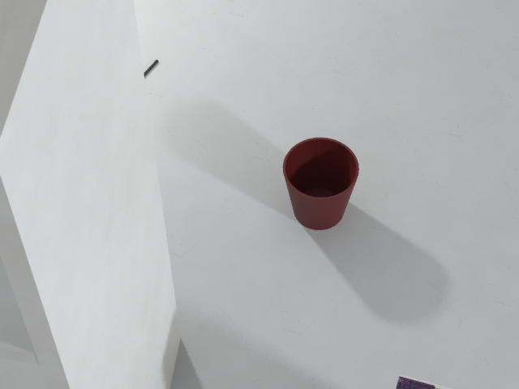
In this image, the depth of pixel [306, 147] is roughly 149 centimeters.
The cup seen at [320, 179] appears at a camera distance of 154 centimeters.
The distance of the cup seen at [320, 179] from pixel [357, 170] is about 9 centimeters.
Seen from the camera, pixel [66, 84] lies at a depth of 80 centimeters.
Pixel [287, 156] is at a depth of 147 centimeters.
In camera coordinates, pixel [330, 203] has a depth of 145 centimeters.
The z-distance from the camera to pixel [203, 366] is 142 centimeters.
